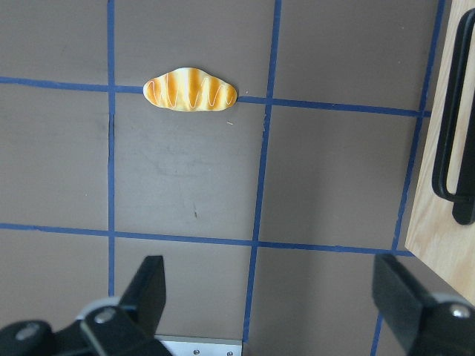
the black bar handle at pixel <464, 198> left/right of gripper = right
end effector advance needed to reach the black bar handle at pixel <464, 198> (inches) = 6
